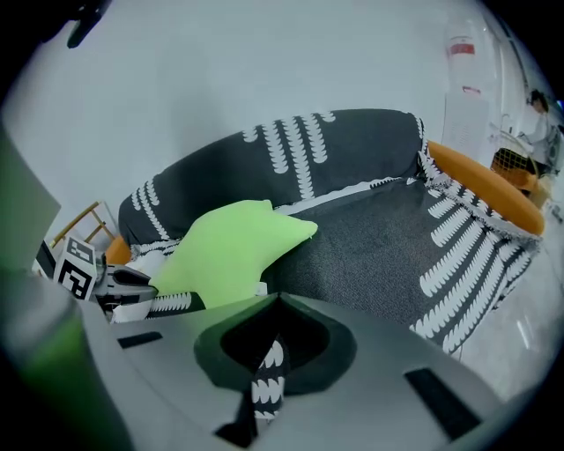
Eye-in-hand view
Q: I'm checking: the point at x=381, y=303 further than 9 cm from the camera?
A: yes
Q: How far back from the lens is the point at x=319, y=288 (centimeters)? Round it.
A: 23 cm.
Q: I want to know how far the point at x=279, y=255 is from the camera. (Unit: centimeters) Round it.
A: I'd say 27 cm.
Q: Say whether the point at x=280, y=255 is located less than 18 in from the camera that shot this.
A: yes
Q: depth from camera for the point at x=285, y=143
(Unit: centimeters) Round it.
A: 37 cm, roughly.
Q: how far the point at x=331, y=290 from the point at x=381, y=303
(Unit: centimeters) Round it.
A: About 9 cm, straight-line.
